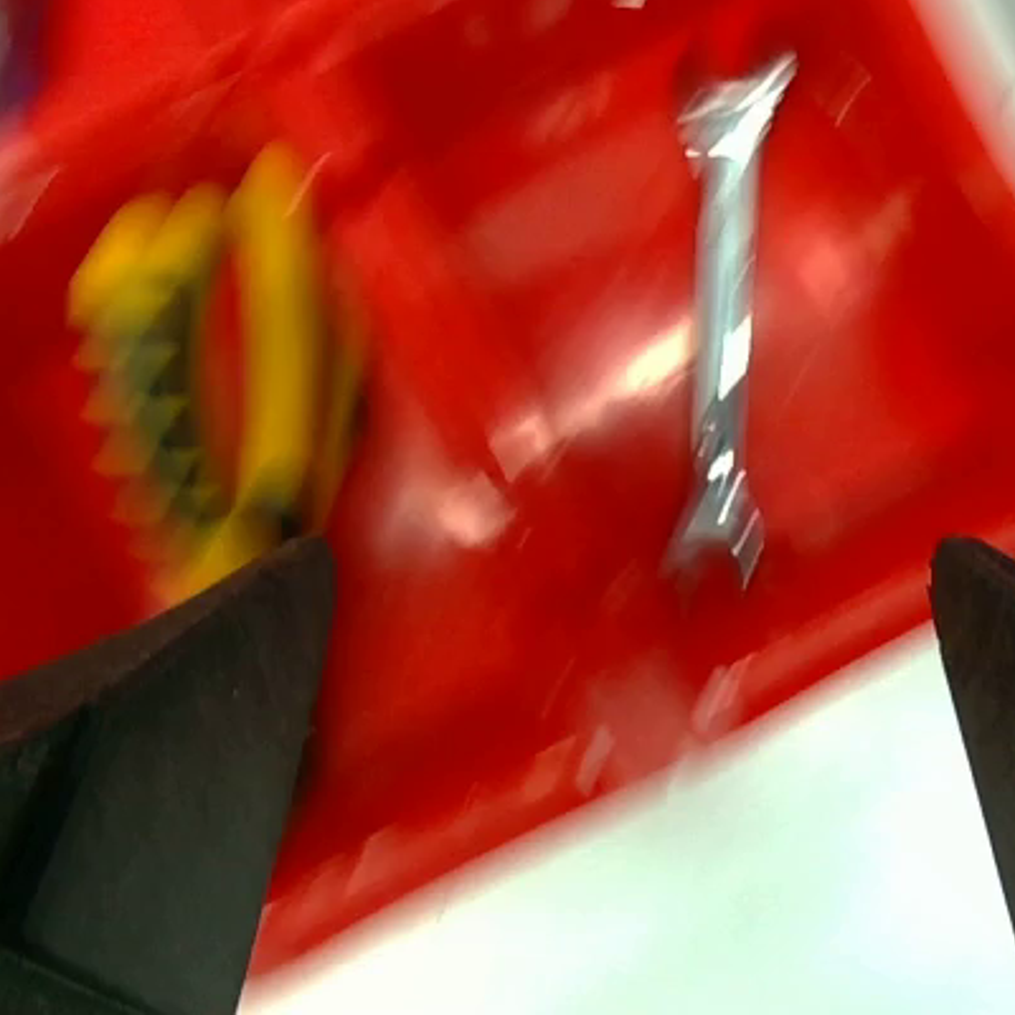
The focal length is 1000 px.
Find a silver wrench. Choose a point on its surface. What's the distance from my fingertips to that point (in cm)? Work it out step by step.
Where the fingertips would meet: pixel (625, 570), depth ≈ 14.9 cm
Silver wrench: pixel (724, 120), depth ≈ 26.5 cm
Ahead = object depth - fingertip depth = 26.5 - 14.9 = 11.6 cm
Right of the fingertips ≈ 2.5 cm
Down from the fingertips ≈ -10.1 cm
Distance = √(ahead² + right² + down²) = √(11.6² + 2.5² + (-10.1)²) = 15.6 cm
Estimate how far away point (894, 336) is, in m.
0.27
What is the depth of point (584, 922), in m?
0.27
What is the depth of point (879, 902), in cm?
26.8
